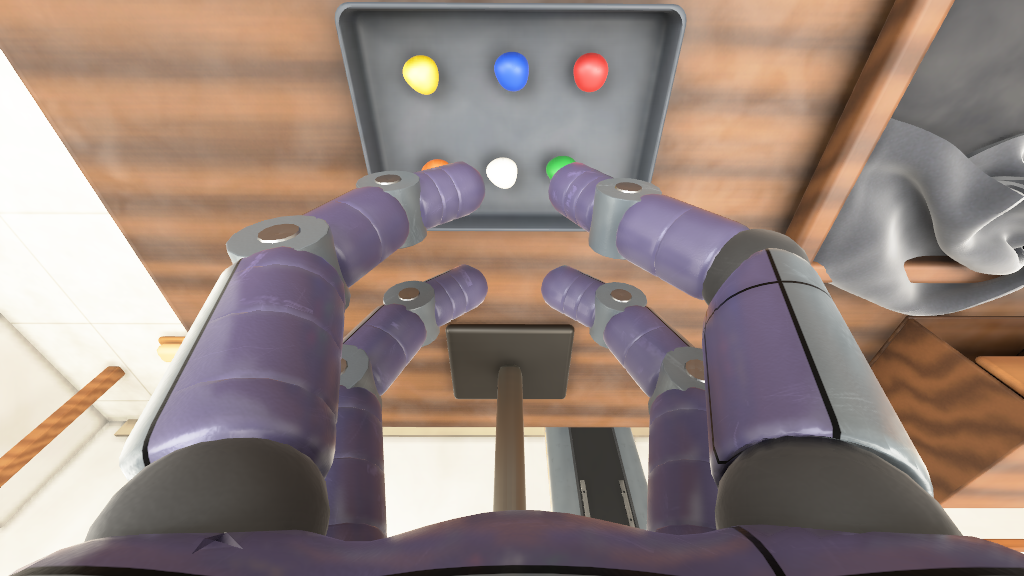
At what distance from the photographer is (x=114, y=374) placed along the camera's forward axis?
59.78 inches

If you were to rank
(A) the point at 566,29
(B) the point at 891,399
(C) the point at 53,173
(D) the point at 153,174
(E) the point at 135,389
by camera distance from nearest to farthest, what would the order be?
(A) the point at 566,29, (D) the point at 153,174, (B) the point at 891,399, (C) the point at 53,173, (E) the point at 135,389

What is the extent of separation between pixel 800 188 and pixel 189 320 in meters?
0.571

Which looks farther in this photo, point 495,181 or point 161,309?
point 161,309

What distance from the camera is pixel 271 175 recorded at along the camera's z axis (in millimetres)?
292

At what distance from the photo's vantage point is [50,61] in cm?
24.8

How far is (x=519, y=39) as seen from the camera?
23.7cm

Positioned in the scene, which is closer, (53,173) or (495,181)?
(495,181)

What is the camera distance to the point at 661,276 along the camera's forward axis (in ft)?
0.335

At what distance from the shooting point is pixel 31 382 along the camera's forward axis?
1.470 metres

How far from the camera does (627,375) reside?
1.391ft

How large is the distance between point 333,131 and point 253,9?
0.077 meters

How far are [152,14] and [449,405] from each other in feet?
1.348

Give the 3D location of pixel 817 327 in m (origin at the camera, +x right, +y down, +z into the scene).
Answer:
(0.047, 0.006, 0.058)

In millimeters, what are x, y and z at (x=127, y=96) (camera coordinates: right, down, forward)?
(-267, -133, 260)

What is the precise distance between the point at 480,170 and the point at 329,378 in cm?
24.7

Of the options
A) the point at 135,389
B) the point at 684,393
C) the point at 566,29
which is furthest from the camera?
the point at 135,389

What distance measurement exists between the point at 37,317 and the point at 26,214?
0.490 metres

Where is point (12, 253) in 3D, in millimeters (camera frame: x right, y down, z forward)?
(-1649, -114, 1236)

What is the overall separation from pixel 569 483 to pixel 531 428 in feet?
2.778

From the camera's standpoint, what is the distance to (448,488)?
1508mm

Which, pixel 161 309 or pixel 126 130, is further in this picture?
pixel 161 309

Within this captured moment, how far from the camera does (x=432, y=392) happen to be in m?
0.440
